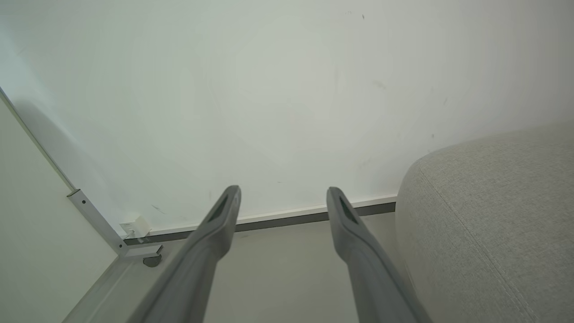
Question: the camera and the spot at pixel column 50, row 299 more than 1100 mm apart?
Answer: no

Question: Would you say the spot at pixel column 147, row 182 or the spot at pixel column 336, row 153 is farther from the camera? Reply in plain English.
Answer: Probably the spot at pixel column 147, row 182.

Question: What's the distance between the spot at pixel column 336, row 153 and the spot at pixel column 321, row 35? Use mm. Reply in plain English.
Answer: My estimate is 313 mm.

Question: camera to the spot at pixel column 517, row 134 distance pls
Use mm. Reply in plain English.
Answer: It's roughly 341 mm from the lens.

